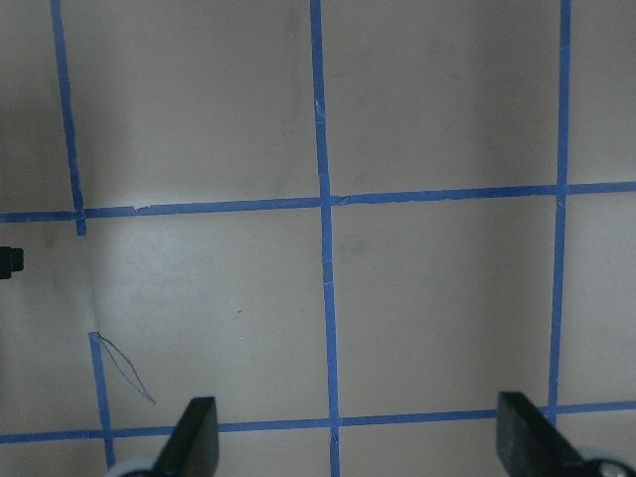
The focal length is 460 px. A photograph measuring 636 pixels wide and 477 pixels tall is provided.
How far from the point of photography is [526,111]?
450mm

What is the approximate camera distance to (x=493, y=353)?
0.489m

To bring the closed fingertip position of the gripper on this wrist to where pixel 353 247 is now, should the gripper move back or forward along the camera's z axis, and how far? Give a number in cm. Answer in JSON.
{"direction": "forward", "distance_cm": 30.9}

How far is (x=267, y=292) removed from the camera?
47.5 centimetres

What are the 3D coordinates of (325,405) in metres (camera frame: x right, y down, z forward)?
(0.006, 0.180, 0.496)

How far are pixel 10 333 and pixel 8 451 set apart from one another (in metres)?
0.137

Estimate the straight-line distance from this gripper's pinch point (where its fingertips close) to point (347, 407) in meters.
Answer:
0.359

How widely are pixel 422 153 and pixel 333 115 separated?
0.095 metres

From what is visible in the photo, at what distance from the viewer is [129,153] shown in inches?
17.73

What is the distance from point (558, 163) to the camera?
0.458 metres

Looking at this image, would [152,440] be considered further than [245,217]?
Yes

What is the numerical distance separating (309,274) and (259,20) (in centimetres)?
24.9

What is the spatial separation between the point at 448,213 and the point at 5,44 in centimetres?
45.5

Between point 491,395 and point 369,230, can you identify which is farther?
point 491,395

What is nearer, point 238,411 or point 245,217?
point 245,217

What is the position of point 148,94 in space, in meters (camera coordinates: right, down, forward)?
(-0.164, -0.137, 0.442)

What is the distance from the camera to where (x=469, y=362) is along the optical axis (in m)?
0.490

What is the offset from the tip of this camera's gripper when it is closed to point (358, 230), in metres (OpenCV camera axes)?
(0.027, -0.066, 0.306)

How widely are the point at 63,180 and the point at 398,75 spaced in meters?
0.343

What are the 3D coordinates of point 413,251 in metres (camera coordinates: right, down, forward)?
(0.095, 0.014, 0.470)

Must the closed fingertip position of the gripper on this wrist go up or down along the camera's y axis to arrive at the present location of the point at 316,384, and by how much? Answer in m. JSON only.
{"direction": "down", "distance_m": 0.097}

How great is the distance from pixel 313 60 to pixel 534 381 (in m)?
0.403

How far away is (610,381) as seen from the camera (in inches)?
19.53

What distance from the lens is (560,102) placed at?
449mm

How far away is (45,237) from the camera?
462 millimetres
